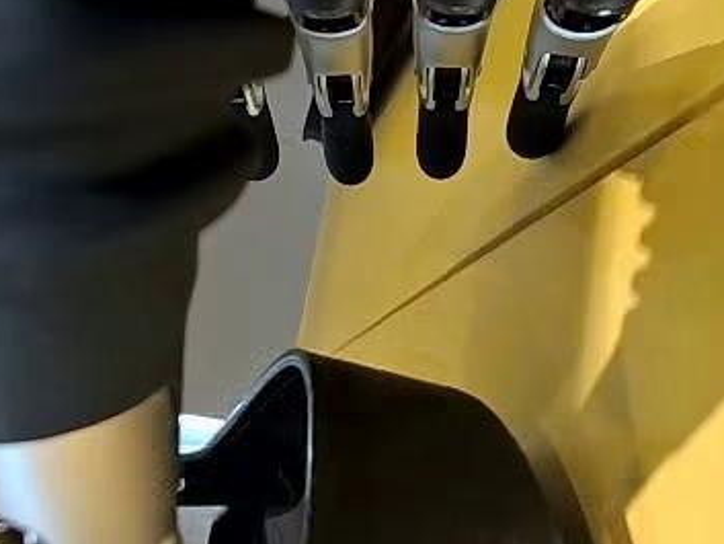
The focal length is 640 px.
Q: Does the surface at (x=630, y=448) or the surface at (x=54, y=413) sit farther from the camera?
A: surface at (x=630, y=448)
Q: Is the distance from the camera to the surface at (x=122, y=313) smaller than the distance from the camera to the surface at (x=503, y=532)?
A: yes
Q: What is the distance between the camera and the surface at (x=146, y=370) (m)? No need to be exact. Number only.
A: 0.07
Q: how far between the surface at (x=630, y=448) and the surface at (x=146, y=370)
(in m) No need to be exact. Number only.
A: 0.09
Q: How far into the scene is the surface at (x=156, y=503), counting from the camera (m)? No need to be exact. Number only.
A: 0.08
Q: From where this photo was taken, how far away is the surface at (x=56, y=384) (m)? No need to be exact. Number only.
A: 0.07
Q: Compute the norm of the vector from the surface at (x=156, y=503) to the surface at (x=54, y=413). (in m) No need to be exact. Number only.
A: 0.02
